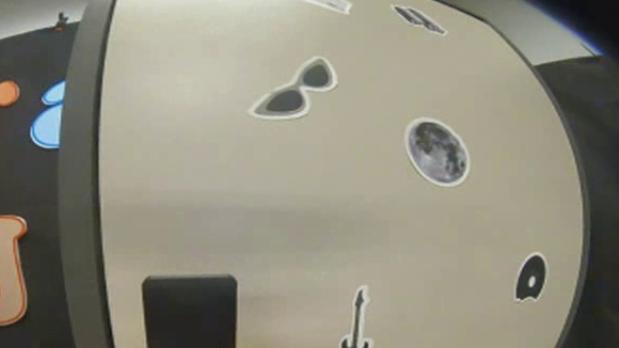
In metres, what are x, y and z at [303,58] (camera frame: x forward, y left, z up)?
(0.201, -0.002, 0.080)

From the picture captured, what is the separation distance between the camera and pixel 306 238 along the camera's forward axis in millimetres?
181

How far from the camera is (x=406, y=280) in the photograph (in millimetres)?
197

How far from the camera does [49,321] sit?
1.679 ft

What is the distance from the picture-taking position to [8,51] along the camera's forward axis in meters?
0.678

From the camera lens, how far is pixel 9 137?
584 mm

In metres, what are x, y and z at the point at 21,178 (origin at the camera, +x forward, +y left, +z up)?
(0.564, 0.593, 0.031)

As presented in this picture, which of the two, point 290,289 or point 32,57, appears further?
point 32,57

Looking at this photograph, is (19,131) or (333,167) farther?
(19,131)

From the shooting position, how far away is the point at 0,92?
24.30 inches

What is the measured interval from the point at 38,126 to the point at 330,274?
30.31 inches

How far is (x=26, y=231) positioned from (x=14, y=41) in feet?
2.283

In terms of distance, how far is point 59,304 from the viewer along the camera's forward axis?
20.80 inches

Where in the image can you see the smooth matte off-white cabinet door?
[249, 222]

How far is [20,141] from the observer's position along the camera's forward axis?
23.25 inches

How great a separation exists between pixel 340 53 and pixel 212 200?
0.131 m

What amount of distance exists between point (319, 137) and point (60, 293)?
2.207 feet
